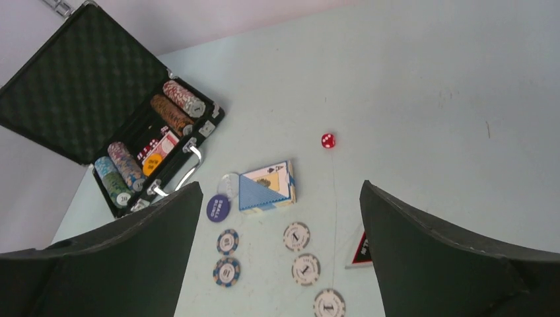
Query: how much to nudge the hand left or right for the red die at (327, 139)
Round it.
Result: 0.07 metres to the right.
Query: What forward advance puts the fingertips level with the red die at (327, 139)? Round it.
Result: 0.22 metres.
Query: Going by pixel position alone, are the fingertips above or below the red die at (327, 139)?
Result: Below.
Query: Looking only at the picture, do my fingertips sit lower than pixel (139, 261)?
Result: No.
